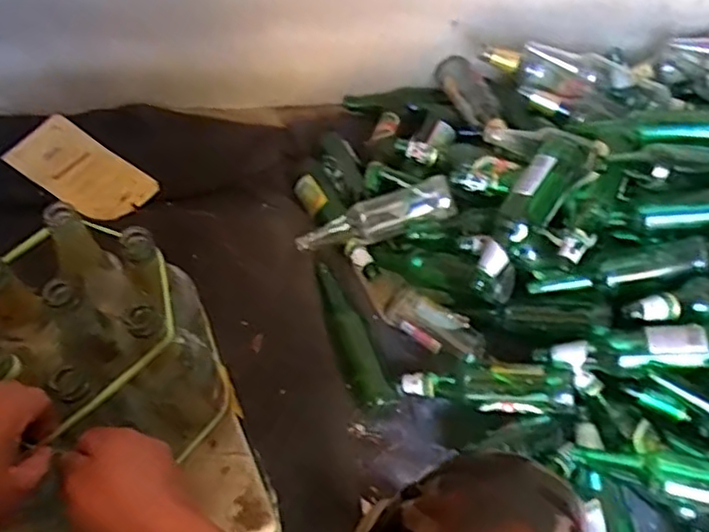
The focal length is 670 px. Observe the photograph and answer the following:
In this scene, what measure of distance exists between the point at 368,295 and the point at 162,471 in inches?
26.14

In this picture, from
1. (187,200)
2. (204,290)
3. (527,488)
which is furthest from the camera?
(187,200)

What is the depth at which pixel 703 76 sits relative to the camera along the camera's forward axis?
44.35 inches

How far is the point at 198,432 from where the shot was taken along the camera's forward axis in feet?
2.23

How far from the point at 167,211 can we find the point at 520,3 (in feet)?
2.34

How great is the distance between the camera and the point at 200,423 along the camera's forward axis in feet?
2.21

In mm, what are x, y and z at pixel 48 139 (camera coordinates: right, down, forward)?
(-536, -221, 1154)

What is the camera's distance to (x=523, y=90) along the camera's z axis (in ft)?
3.80

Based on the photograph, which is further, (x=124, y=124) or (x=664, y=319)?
(x=124, y=124)

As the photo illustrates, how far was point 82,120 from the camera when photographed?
1.19 metres

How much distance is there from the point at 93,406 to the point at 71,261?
158 millimetres

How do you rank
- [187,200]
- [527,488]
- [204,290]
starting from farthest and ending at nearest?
1. [187,200]
2. [204,290]
3. [527,488]

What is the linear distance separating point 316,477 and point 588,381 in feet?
1.33

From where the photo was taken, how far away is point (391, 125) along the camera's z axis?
1.21m

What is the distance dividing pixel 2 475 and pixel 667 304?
0.84 meters

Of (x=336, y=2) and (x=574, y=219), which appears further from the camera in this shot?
(x=336, y=2)

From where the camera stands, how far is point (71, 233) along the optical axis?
57.4 cm

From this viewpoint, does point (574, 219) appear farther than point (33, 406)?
Yes

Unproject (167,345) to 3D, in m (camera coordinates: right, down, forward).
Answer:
(-0.150, 0.064, 0.534)

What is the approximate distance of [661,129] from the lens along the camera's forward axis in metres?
1.10

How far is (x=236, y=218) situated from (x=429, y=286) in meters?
0.35

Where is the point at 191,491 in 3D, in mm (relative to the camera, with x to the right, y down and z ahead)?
(-169, 234, 691)

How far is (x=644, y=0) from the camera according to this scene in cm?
121.3
